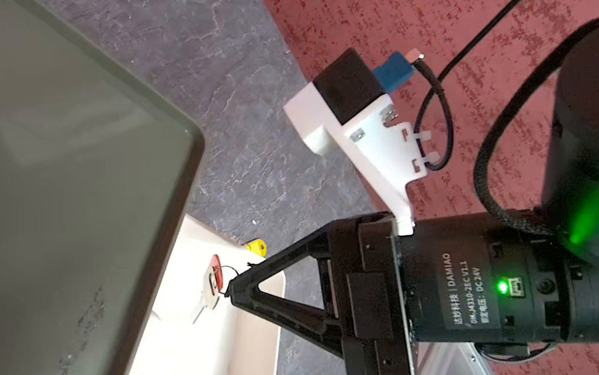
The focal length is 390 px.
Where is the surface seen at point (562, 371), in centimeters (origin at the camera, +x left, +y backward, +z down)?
(-41.9, -75.9, 28.8)

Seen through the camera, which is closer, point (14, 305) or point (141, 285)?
point (14, 305)

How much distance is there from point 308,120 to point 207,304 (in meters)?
0.173

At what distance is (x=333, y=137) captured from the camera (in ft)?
0.718

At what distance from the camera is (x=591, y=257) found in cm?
15.9

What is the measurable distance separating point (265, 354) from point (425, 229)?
0.173 meters

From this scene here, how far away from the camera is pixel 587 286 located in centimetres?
17.4

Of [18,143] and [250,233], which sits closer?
[18,143]

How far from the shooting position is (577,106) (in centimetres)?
13.7

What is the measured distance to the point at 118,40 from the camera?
1.483 ft

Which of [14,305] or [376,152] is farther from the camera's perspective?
[376,152]

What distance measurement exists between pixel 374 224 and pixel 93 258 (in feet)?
0.404

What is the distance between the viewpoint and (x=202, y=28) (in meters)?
0.570

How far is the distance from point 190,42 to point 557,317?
1.641ft

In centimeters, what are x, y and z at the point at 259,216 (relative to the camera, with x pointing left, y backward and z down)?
(5.7, -52.4, 3.6)

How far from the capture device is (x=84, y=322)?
13.6 centimetres

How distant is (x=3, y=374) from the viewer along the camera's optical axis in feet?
0.366

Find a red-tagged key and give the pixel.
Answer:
(217,272)
